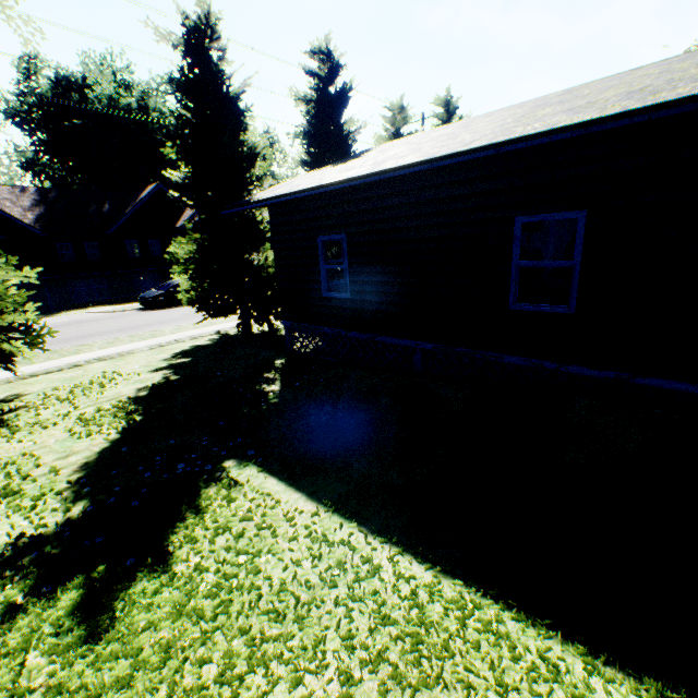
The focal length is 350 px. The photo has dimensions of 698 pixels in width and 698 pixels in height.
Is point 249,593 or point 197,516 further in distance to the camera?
point 197,516

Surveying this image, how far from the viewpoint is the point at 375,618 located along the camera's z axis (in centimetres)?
310

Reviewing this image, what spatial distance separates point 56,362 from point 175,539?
1121cm

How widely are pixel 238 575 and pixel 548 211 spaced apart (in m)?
6.65

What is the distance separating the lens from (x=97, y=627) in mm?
3195

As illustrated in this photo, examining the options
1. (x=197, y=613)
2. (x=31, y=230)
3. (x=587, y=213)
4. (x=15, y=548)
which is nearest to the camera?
(x=197, y=613)

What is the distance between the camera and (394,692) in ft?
8.58

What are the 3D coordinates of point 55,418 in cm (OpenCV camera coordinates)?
(-657, 155, 780)

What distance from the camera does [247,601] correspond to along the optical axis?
3414 mm

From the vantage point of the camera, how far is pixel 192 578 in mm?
3672

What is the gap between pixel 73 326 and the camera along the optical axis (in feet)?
62.1

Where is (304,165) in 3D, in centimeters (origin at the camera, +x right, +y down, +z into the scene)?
(-201, -835, 1586)

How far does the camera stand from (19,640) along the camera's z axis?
10.3 feet

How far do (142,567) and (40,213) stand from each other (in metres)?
39.2

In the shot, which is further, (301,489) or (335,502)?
(301,489)

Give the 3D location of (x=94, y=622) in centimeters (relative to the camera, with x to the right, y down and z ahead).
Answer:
(-238, 255, 326)

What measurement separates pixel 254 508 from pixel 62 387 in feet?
27.8

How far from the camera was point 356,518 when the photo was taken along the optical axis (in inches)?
168

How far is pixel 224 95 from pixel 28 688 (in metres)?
13.9

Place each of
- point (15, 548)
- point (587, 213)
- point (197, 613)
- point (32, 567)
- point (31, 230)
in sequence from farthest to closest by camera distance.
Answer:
point (31, 230)
point (587, 213)
point (15, 548)
point (32, 567)
point (197, 613)

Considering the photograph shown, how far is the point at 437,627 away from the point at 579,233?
220 inches

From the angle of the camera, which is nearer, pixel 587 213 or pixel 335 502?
pixel 335 502

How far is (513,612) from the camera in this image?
3006 mm
